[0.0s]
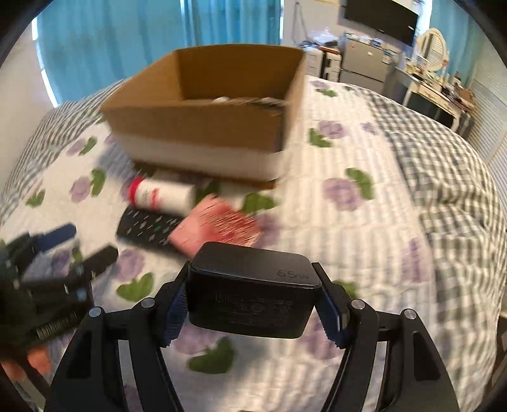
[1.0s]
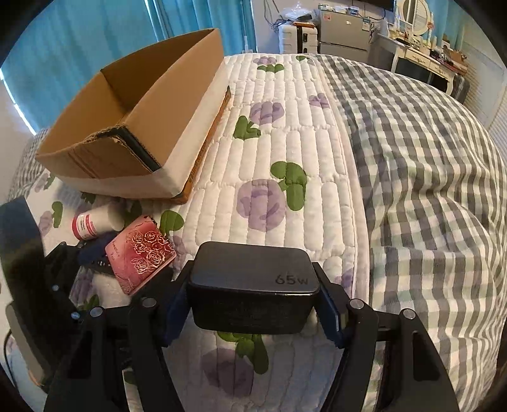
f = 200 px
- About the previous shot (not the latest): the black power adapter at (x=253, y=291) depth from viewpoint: 85 mm
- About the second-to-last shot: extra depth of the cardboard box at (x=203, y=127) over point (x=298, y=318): 61 mm
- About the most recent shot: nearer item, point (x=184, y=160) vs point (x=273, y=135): point (x=184, y=160)
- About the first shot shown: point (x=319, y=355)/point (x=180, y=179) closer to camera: point (x=319, y=355)
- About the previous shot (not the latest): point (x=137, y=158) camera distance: 220 mm
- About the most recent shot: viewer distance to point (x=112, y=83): 212 mm
